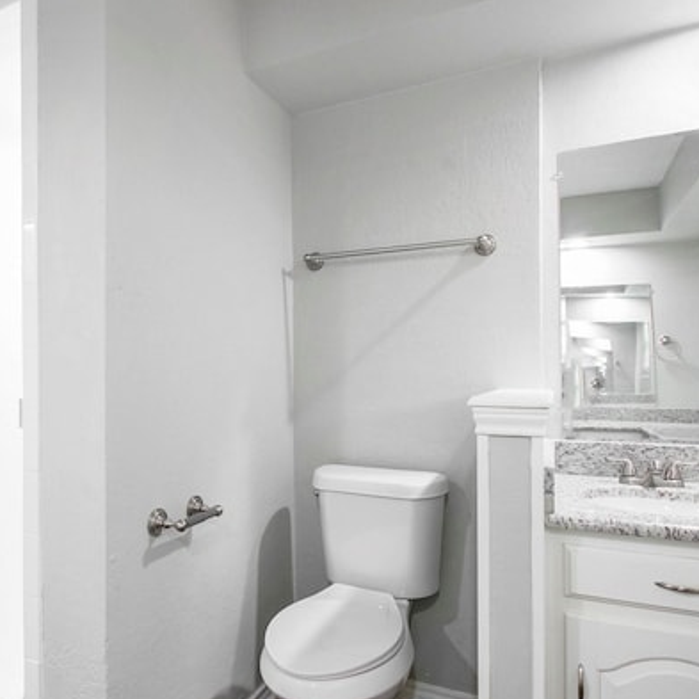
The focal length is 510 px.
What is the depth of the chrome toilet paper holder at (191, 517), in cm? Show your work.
Opposite edges: (147, 531), (221, 505)
Actual size: about 20.6 cm
Size in pixels = sqrt((221 - 147)^2 + (531 - 505)^2) = 78 px
Depth = focal length * actual size / size in pixels = 510 * 20.6 / 78 = 134.7 cm
